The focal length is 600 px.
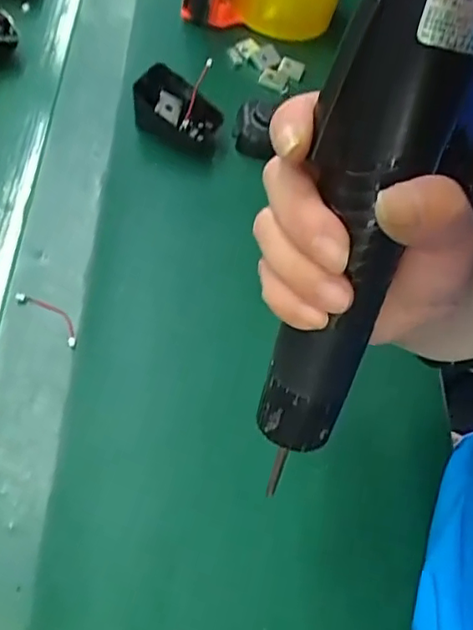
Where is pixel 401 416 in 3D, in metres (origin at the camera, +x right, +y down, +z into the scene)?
(0.093, 0.057, 0.336)

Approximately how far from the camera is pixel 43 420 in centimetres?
36.1

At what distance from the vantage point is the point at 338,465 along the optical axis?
1.137ft

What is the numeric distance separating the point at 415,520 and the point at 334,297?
19.9cm

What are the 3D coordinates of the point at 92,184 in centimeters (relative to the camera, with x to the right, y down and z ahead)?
(-10.9, -9.9, 45.5)

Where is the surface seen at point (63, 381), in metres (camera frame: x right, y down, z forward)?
(-0.107, 0.041, 0.372)

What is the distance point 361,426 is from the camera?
0.341 m

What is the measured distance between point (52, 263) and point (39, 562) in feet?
0.617

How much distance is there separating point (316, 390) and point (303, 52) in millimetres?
407

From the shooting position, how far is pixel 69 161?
0.467 meters

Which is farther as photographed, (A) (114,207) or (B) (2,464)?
(A) (114,207)

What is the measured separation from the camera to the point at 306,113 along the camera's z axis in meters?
0.191

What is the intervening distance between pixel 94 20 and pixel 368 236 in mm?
454

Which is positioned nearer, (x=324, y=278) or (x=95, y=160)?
(x=324, y=278)

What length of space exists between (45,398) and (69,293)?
73 mm

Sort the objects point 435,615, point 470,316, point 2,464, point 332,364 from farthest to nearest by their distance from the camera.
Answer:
point 2,464 > point 435,615 > point 470,316 > point 332,364

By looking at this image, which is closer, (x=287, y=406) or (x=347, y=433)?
(x=287, y=406)

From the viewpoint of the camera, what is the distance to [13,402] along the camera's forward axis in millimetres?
368

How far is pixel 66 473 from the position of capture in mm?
346

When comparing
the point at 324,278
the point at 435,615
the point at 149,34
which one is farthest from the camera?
the point at 149,34

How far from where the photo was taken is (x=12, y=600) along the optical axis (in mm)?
313

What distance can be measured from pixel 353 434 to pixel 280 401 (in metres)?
0.115

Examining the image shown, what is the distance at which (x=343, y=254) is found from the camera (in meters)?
0.195
